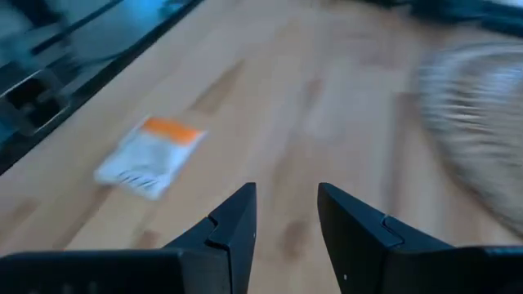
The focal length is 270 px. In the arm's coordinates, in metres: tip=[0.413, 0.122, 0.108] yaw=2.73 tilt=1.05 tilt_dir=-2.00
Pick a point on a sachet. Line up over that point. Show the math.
Sachet: pixel (149, 155)
Spot straight below the gripper: (274, 269)
Gap right in the image: about -0.114 m
Gap up in the image: about 0.093 m
Image right, in the arm's axes = (cos(yaw), sin(yaw)) = (cos(2.73), sin(2.73)) = (-0.916, 0.400)
Image up, in the arm's axes = (-sin(yaw), cos(yaw)) = (-0.400, -0.916)
Move = gap right * image right + gap up * image up = -0.114 * (-0.916, 0.400) + 0.093 * (-0.400, -0.916) = (0.067, -0.131) m
Goal = tip + move = (0.413, 0.122) + (0.067, -0.131) = (0.480, -0.009) m
Length of the move = sqrt(0.067^2 + (-0.131)^2) = 0.147 m
Already lined up (within 0.02 m)? 0.147 >= 0.02, so no
